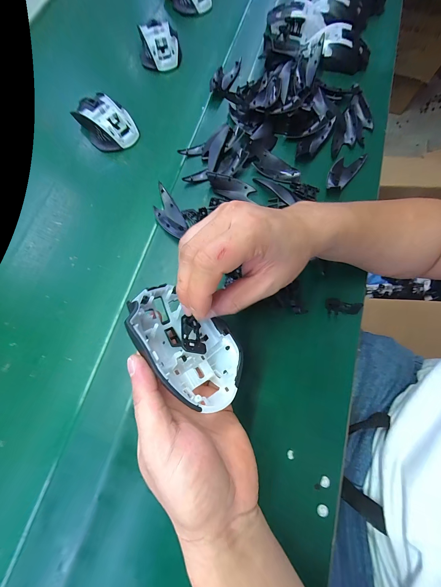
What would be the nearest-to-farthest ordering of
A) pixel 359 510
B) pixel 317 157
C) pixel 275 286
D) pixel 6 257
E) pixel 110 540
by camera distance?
pixel 275 286
pixel 110 540
pixel 359 510
pixel 6 257
pixel 317 157

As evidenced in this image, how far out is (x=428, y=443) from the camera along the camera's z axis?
0.858 feet

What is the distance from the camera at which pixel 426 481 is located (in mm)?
251

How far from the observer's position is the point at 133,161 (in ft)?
1.251

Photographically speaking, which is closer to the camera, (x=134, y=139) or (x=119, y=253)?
(x=119, y=253)

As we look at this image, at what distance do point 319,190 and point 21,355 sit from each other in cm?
45.7

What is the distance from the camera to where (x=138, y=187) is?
0.370 m

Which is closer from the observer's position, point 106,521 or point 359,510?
point 106,521

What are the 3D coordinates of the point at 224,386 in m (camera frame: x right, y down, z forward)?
(0.003, 0.077, 0.205)

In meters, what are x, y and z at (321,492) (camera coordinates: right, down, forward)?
(0.109, 0.215, 0.266)

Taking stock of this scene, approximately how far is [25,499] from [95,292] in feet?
0.765

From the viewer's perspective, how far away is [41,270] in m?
0.332

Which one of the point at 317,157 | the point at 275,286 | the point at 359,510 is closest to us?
the point at 275,286

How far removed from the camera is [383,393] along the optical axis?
1.189 feet

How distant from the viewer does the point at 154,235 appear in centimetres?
34.2

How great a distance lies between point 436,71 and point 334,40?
3.446 ft

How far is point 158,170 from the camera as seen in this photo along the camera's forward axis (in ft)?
1.253

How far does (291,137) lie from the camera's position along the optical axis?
38.7 cm

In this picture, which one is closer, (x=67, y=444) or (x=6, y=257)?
(x=67, y=444)

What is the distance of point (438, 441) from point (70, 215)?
1.734ft

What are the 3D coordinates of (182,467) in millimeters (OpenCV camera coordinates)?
(-23, 108, 152)

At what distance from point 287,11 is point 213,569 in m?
0.710

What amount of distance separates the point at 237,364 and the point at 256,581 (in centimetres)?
13.5
